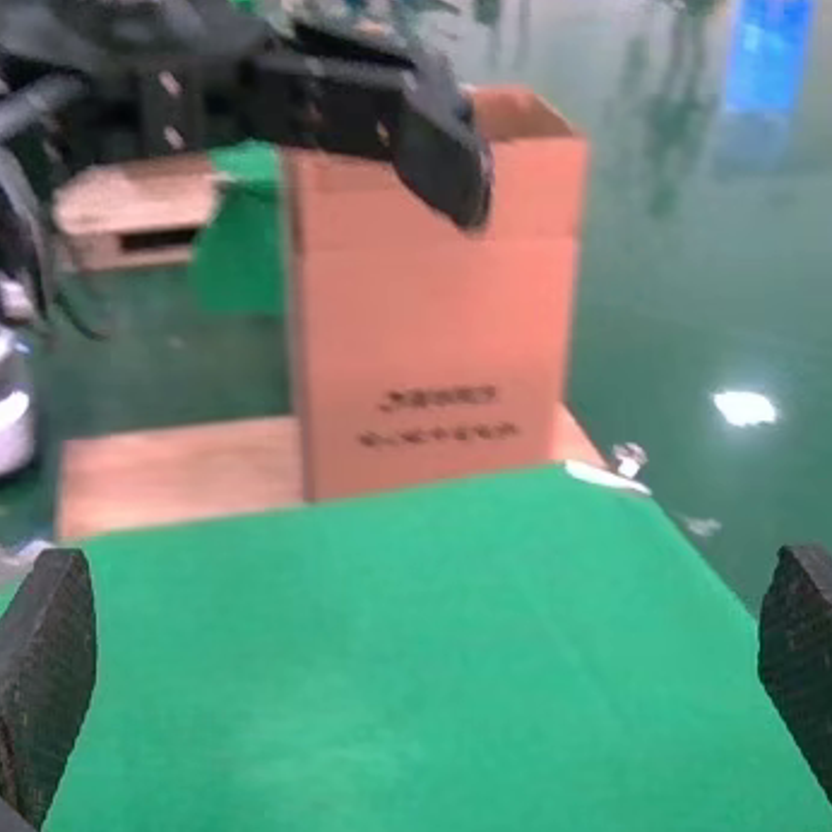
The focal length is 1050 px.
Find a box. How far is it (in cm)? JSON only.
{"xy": [426, 306], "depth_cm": 154.8}
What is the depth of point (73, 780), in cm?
69.8
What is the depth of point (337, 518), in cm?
93.9
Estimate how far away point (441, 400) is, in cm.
164.3
